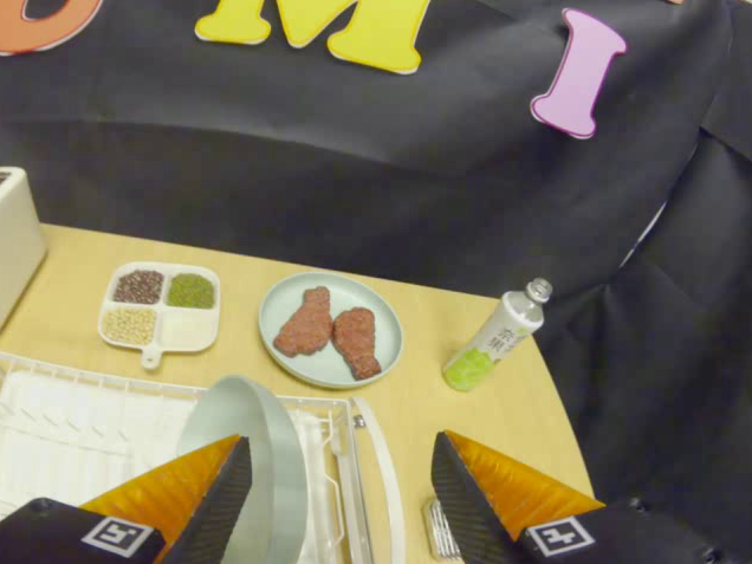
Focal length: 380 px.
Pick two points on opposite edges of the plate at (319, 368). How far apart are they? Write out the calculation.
Actual span ≈ 20.4 cm
Edges: (260, 330), (401, 330)
Span in pixels = 401 − 260 = 141 px
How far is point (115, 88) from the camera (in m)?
0.425
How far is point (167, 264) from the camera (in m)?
0.558
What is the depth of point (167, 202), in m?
0.608
